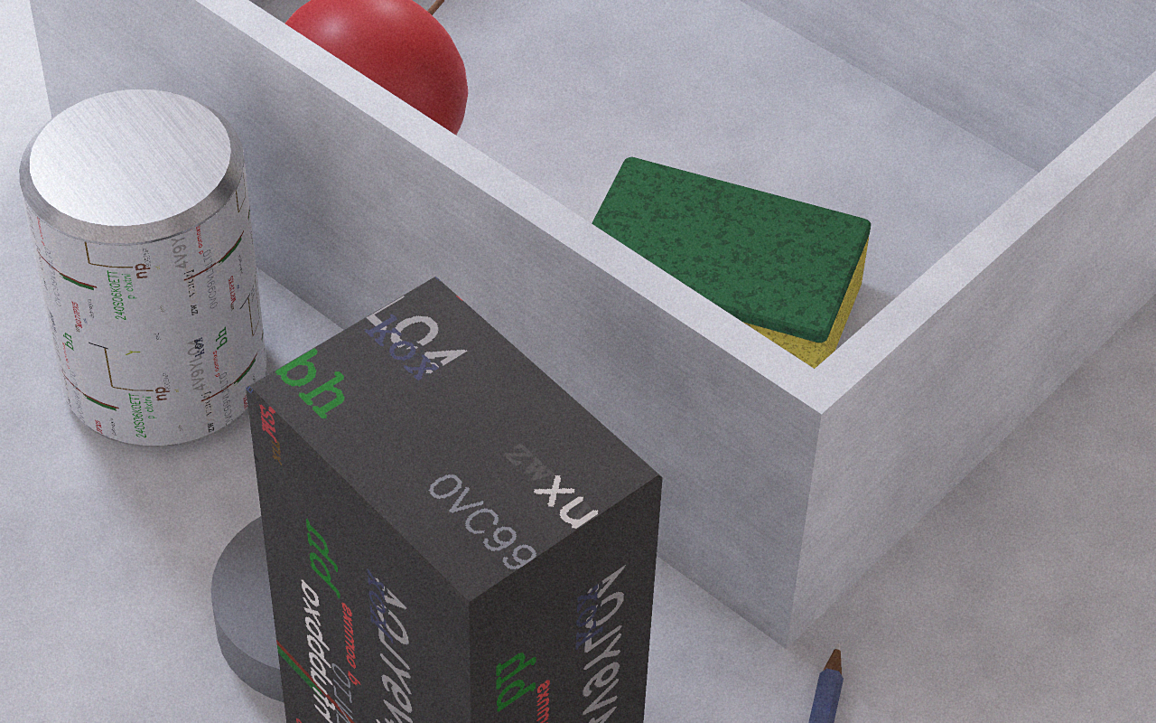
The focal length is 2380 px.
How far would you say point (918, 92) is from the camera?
0.972 m

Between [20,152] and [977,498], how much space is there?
15.77 inches

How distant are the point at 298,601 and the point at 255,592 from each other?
0.347 ft

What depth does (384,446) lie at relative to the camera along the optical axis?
0.616m

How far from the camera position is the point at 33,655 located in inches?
30.98

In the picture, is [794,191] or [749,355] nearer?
[749,355]

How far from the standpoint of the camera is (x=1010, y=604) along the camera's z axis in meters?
0.810

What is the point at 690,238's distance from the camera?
0.872 meters

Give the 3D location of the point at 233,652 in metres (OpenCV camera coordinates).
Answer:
(-0.112, 0.095, 0.774)

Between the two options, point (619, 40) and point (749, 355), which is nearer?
point (749, 355)

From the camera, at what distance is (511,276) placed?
0.785 metres

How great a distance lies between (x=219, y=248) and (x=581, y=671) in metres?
0.223

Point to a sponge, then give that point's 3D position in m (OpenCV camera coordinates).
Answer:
(744, 251), at (0.061, -0.040, 0.868)

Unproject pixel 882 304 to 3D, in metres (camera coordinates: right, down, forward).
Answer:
(0.115, -0.022, 0.899)

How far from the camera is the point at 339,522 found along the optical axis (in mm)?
624

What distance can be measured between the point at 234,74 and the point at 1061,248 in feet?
0.959

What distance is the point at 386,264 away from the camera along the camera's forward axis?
83.8 cm

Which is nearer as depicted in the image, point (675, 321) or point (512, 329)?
point (675, 321)
